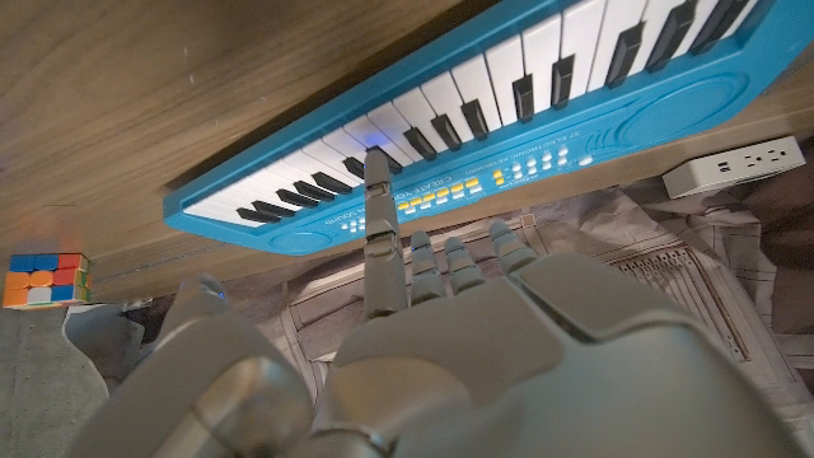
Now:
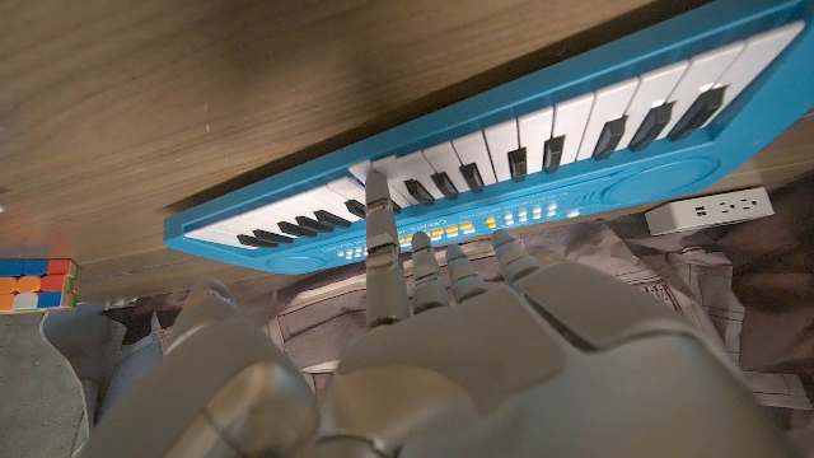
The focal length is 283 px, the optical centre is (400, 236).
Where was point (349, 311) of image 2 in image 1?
[359, 298]
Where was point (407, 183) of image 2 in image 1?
[407, 134]
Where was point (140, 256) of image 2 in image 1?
[148, 248]
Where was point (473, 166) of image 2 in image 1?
[476, 103]
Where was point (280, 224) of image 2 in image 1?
[279, 193]
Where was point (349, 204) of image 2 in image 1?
[347, 162]
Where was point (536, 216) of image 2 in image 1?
[546, 166]
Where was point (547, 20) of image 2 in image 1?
out of view
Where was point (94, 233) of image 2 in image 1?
[99, 221]
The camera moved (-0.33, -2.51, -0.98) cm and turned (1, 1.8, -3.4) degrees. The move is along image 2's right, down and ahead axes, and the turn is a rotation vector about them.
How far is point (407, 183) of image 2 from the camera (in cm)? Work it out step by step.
Same point in image 1: (407, 134)
Lens distortion: small, but non-square pixels can throw off triangulation
Estimated depth: about 19.2 cm
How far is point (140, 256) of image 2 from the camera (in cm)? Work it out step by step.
Same point in image 1: (148, 248)
Lens distortion: small
With the camera's turn undone = (148, 248) rotated by (-1, -1.8, 3.4) degrees = (131, 238)
Disparity in y = 238 - 256 = -18 px
Pixels from centre = 238 - 236 = 2 px
Depth = (focal length * move down - pixels from centre * move ahead) / disparity = (283 * (-2.51) - 2 * (-0.98)) / (-18) = (-710.33 - (-1.96)) / (-18) = -708.37 / (-18) = 39.4 cm
